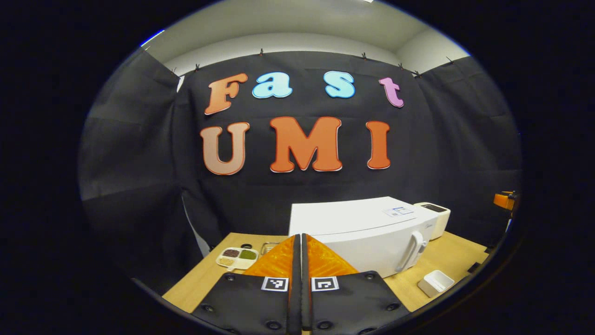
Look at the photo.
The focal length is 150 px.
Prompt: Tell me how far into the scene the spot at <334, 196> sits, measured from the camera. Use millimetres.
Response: 755 mm.

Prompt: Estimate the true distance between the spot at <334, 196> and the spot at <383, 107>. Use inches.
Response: 27.9 in.

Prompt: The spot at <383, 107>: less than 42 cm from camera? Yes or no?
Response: No.

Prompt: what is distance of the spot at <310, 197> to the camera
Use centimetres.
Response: 75.7 cm.

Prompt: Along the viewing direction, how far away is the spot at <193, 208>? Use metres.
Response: 0.804 m.

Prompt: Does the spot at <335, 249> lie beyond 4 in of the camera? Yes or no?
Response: Yes.

